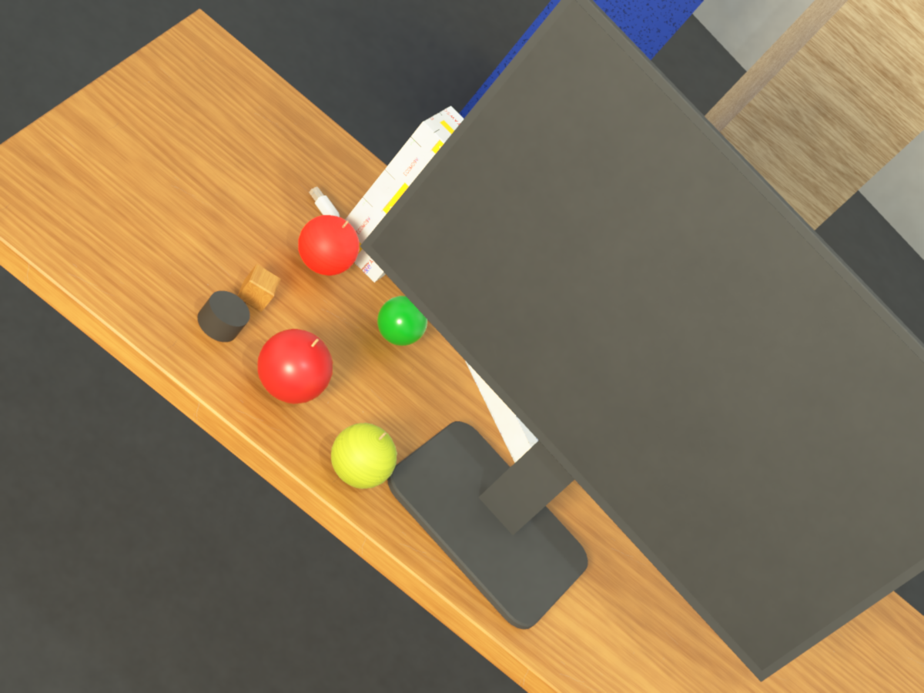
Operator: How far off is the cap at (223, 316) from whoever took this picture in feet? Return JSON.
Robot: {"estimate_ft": 5.1}
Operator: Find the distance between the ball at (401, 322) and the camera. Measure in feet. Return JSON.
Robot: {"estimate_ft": 5.6}
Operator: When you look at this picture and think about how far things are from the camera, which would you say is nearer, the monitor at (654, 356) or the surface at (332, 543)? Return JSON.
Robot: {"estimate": "monitor at (654, 356)"}
